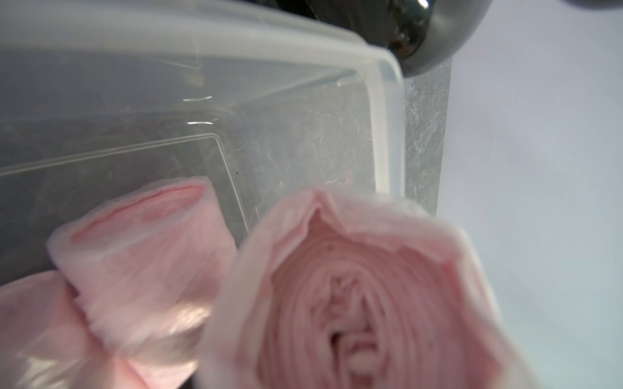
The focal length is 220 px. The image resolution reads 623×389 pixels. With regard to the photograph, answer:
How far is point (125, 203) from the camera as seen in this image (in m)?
0.08

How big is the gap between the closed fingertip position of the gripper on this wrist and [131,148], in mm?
106

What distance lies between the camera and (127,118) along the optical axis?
0.09m

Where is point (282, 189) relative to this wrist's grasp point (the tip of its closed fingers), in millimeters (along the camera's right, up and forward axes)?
(-22, 52, 65)

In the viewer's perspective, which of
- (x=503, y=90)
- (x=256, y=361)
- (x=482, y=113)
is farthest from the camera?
(x=482, y=113)

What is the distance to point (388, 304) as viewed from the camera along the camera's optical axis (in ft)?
0.26

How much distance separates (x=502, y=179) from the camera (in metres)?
0.39

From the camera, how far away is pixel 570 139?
32.5cm

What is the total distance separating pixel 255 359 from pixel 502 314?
0.64 meters

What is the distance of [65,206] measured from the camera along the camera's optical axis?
0.281 feet

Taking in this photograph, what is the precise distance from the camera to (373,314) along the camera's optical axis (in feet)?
0.25

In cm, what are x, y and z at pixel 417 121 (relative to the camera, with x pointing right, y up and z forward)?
(14.9, 9.5, 31.1)

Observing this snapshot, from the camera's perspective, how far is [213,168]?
0.12m

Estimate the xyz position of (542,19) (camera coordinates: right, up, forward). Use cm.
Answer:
(31.9, 22.5, 30.2)

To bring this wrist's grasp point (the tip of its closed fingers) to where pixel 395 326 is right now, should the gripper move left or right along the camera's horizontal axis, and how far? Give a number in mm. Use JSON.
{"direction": "right", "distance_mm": 28}

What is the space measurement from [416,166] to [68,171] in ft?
1.19

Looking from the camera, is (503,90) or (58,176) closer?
(58,176)

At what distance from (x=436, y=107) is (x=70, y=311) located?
42.9cm

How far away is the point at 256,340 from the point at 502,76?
1.548 feet

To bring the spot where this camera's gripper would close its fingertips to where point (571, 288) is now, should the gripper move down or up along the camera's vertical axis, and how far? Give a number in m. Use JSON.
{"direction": "down", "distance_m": 0.112}

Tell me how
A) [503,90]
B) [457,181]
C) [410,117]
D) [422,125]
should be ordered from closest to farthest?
[410,117]
[422,125]
[503,90]
[457,181]

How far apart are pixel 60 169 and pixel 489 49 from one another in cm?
49.7

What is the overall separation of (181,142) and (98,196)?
0.04 m

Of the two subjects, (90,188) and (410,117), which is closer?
(90,188)

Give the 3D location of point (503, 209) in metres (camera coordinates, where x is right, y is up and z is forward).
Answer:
(0.357, -0.031, 0.410)

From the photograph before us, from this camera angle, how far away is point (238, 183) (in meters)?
0.14

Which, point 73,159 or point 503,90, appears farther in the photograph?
point 503,90
